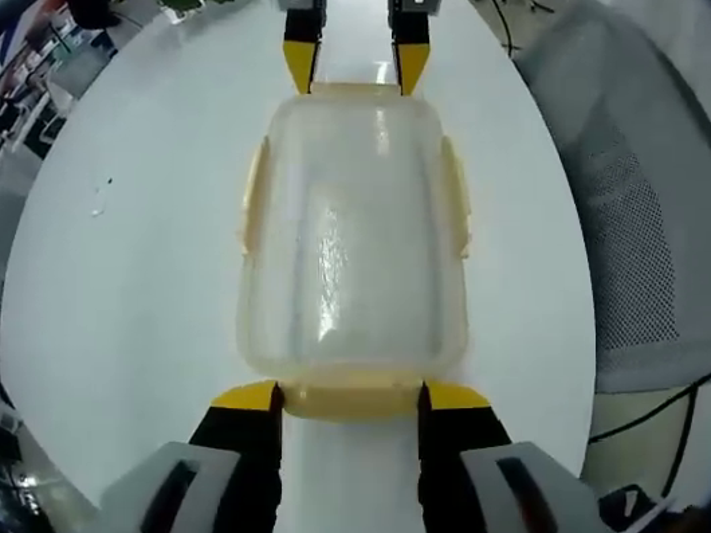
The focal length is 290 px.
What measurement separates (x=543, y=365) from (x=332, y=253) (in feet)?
0.602

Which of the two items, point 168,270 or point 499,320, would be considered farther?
point 168,270

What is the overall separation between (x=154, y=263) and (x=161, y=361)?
0.333 ft

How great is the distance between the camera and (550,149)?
23.2 centimetres

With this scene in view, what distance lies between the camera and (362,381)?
0.112m

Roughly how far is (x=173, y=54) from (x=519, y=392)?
83.5cm

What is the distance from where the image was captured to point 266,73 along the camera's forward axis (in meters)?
0.315

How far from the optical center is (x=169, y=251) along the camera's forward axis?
0.247 meters

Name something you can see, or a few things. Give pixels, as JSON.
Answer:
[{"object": "white round table", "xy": [116, 261]}, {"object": "side latches", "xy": [254, 200]}]

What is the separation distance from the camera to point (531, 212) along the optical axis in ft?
0.705

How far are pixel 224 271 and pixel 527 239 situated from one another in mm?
263

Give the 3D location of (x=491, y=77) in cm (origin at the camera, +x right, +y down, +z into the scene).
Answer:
(17.2, -23.8, 27.1)

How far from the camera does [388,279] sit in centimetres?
15.6

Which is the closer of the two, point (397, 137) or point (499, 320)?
point (397, 137)

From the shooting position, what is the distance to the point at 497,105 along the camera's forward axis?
0.255m

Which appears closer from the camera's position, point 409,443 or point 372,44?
point 409,443

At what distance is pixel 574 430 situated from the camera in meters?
0.155

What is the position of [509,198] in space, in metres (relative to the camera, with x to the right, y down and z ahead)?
(0.136, -0.059, 0.221)
